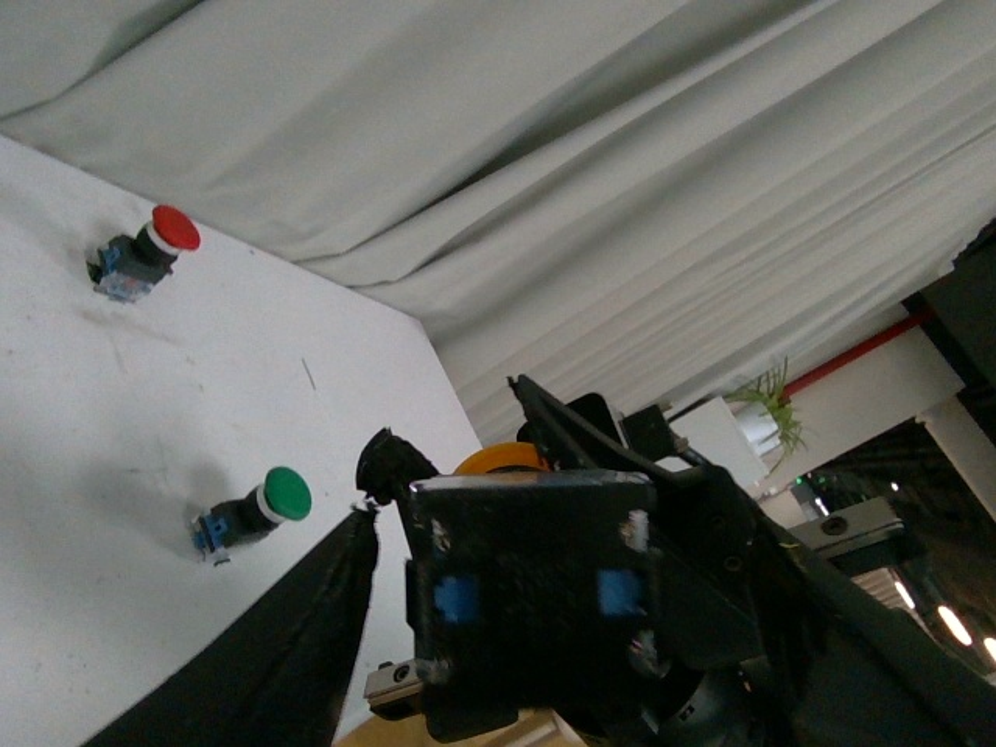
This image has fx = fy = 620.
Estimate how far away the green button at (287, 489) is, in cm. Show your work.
Real size ~ 3.4 cm
Edges: (287, 467), (287, 517)
Size in the image = 517 - 467 = 50 px
Distance = focal length * real size / size in the image = 620 * 3.4 / 50 = 42.2 cm
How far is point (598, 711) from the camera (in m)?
0.085
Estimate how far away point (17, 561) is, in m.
0.308
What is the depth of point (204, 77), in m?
0.450
